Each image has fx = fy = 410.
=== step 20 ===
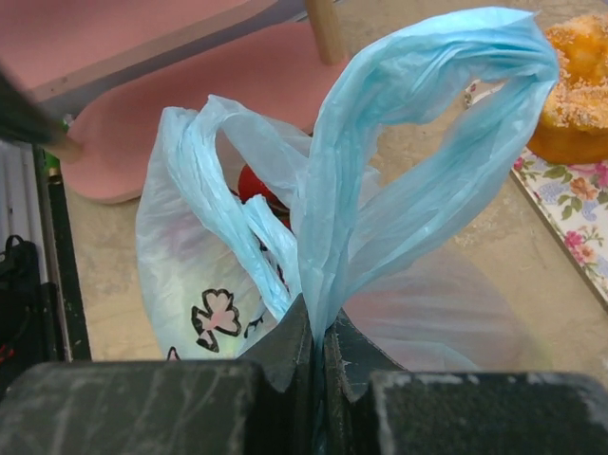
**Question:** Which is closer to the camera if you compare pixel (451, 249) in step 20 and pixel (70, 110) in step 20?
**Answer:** Pixel (451, 249) in step 20.

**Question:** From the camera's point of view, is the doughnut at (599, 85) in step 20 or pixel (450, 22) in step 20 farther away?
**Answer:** The doughnut at (599, 85) in step 20.

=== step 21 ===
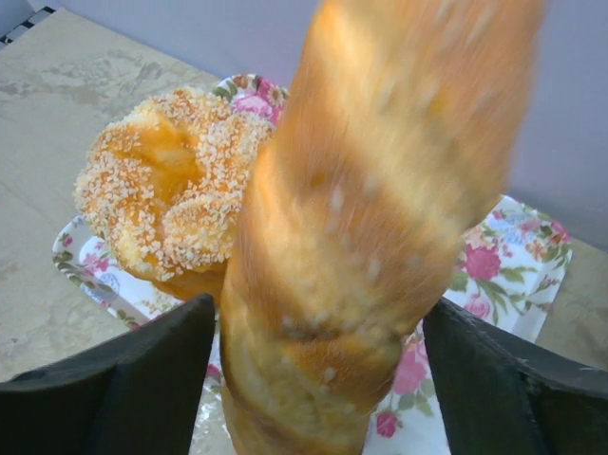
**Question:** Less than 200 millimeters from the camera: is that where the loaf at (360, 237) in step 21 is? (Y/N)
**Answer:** Y.

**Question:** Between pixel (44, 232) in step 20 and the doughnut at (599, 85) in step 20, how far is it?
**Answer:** 647 millimeters.

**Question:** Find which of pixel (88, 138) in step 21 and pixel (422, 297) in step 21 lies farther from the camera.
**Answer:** Pixel (88, 138) in step 21.

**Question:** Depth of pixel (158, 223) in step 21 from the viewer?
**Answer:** 215 millimeters.

